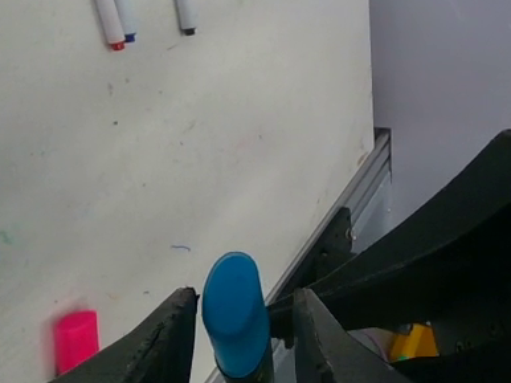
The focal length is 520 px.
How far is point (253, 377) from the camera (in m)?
0.162
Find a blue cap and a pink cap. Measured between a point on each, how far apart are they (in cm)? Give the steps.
Blue cap: pixel (234, 316), depth ≈ 13.8 cm
Pink cap: pixel (76, 330), depth ≈ 28.9 cm
Gap across the image ≈ 10.9 cm
Depth gap = 28.9 - 13.8 = 15.1 cm
Total distance = √(gap across the image² + depth gap²) = √(10.9² + 15.1²) = 18.6 cm
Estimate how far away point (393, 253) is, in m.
0.169
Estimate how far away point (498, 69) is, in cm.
68.5
